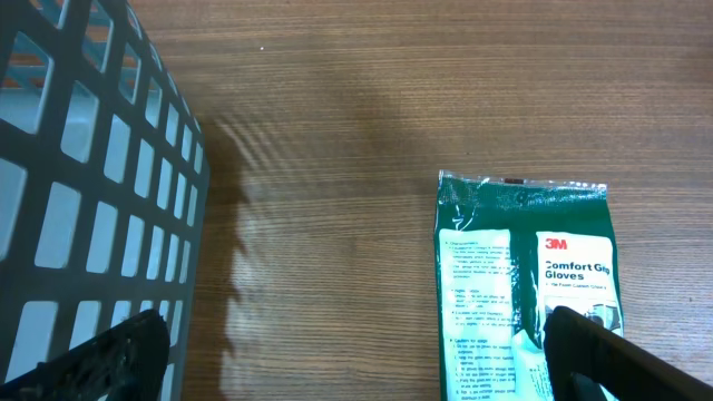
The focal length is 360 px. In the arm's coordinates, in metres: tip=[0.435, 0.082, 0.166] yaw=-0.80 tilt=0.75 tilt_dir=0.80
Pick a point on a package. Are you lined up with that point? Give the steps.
Package: at (524, 235)
Spot straight below the gripper: (361, 316)
Gap right in the image ≈ 0.120 m
Gap up in the image ≈ 0.059 m
Image right, in the arm's axes = (cos(yaw), sin(yaw)) = (cos(-0.80), sin(-0.80)) = (0.697, -0.717)
Image up, in the arm's axes = (-sin(yaw), cos(yaw)) = (0.717, 0.697)
Move = gap right * image right + gap up * image up = 0.120 * (0.697, -0.717) + 0.059 * (0.717, 0.697) = (0.126, -0.045) m
Goal = tip + move = (0.435, 0.082) + (0.126, -0.045) = (0.561, 0.037) m
Length of the move = sqrt(0.126^2 + (-0.045)^2) = 0.134 m
Lined up (within 0.02 m)? 0.134 >= 0.02, so no
